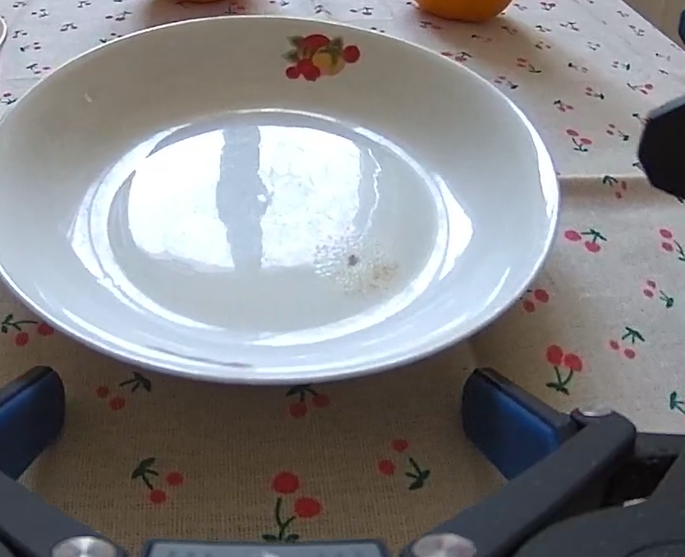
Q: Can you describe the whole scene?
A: A shiny white dish with a small fruit design on its rim sits on a beige tablecloth printed with red cherries, and there is a small speckled mark inside it. The open jaws of a black and blue gripper reach in from the bottom of the view. Part of an orange, rounded object is visible at the top edge.
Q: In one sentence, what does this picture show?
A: A gripper with open jaws is in front of a white, fruit-decorated dish on a cherry-patterned tablecloth.
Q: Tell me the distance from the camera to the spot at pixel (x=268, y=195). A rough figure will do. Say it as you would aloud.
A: twenty-one centimetres
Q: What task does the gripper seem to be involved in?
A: The gripper seems to be approaching a dish on a table, perhaps to pick it up or clean it.
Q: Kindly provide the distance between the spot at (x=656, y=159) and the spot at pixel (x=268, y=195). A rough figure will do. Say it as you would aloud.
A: fourteen centimetres
